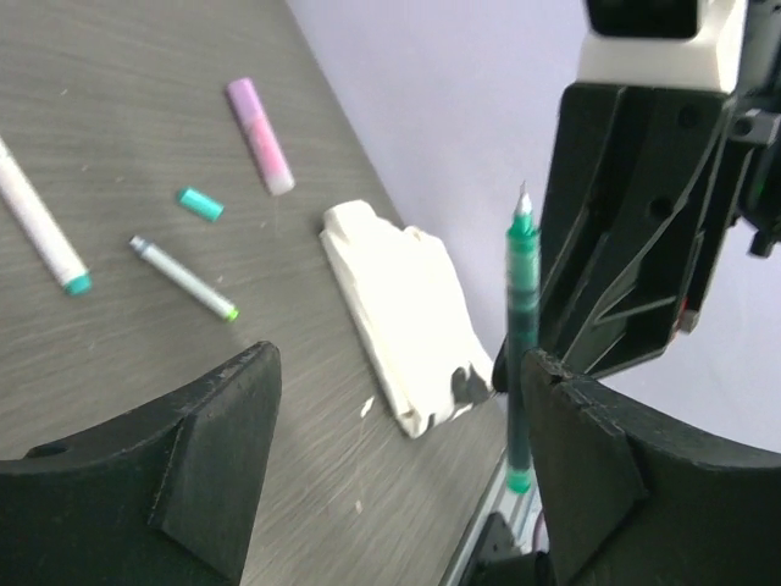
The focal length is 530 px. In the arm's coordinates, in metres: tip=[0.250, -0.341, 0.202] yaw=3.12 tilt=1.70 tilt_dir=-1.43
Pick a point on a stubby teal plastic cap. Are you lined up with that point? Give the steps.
Stubby teal plastic cap: at (194, 200)
Spot straight below the gripper: (56, 552)
Gap right in the picture ≈ -0.036 m (measured parallel to the ground, though from here the point appears right of the landing spot)
Gap up in the picture ≈ 0.234 m
Picture right, in the arm's axes = (cos(yaw), sin(yaw)) = (cos(3.12), sin(3.12)) = (-1.000, 0.022)
Picture up, in the arm's axes = (-sin(yaw), cos(yaw)) = (-0.022, -1.000)
Move = gap right × picture right + gap up × picture up = -0.036 × (-1.000, 0.022) + 0.234 × (-0.022, -1.000) = (0.031, -0.235) m
Target = tip + move = (0.250, -0.341) + (0.031, -0.235) = (0.281, -0.576) m
Distance to move = √(0.031² + (-0.235)²) = 0.237 m
Lined up (within 0.02 m)? 0.237 ≥ 0.02, so no
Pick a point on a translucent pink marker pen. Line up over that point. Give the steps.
Translucent pink marker pen: at (273, 167)
Spot straight below the gripper: (56, 552)
Gap right in the picture ≈ 0.002 m
Gap up in the picture ≈ 0.338 m
Picture right, in the arm's axes = (cos(yaw), sin(yaw)) = (cos(3.12), sin(3.12)) = (-1.000, 0.022)
Picture up, in the arm's axes = (-sin(yaw), cos(yaw)) = (-0.022, -1.000)
Move = gap right × picture right + gap up × picture up = 0.002 × (-1.000, 0.022) + 0.338 × (-0.022, -1.000) = (-0.009, -0.338) m
Target = tip + move = (0.250, -0.341) + (-0.009, -0.338) = (0.241, -0.679) m
Distance to move = √((-0.009)² + (-0.338)²) = 0.338 m
Lined up to begin with (within 0.02 m)? 0.338 ≥ 0.02, so no
